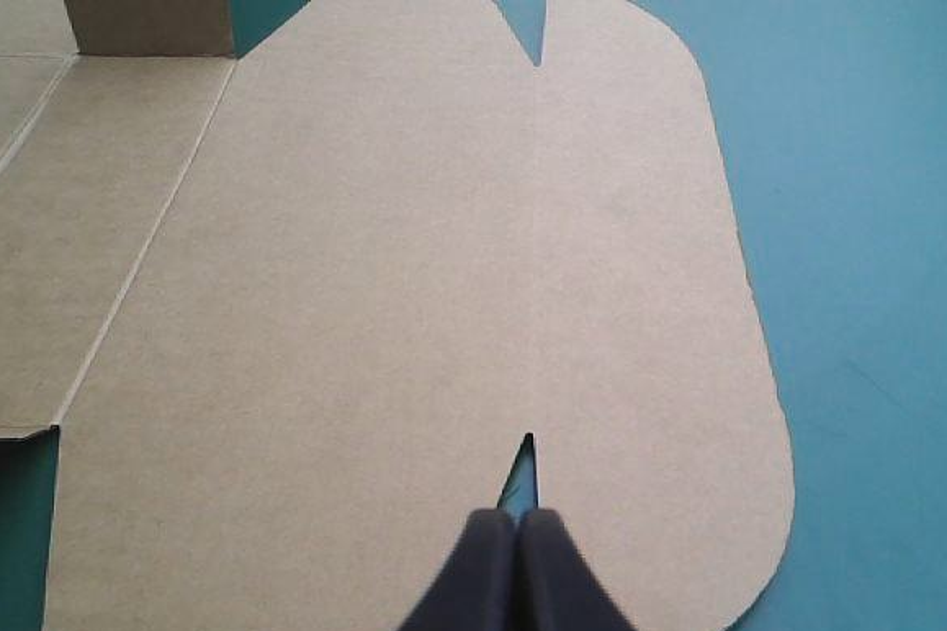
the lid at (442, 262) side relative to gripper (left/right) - Left.
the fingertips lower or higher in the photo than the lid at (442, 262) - Lower.
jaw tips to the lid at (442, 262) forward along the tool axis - 10.4 inches.
